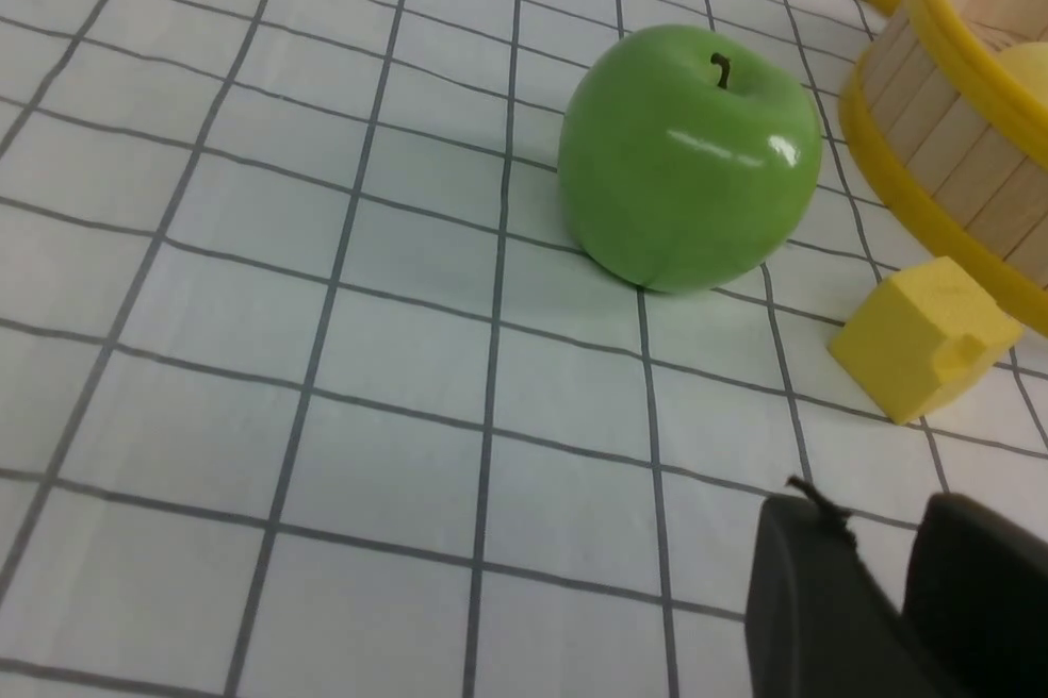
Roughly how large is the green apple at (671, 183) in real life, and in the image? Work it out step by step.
Physical span: about 7.8 cm
Endpoints: (619, 276), (747, 49)
Span in the image = sqrt((747 - 619)^2 + (276 - 49)^2) = 261 px
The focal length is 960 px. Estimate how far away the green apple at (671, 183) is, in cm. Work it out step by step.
Depth = focal length * physical span / span in the image = 960 * 7.8 / 261 = 28.7 cm
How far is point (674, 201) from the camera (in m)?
0.270
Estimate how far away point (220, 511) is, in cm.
21.3
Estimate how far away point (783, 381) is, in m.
0.300
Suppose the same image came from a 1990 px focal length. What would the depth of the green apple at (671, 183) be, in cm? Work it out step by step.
Depth = focal length * physical span / span in the image = 1990 * 7.8 / 261 = 59.5 cm
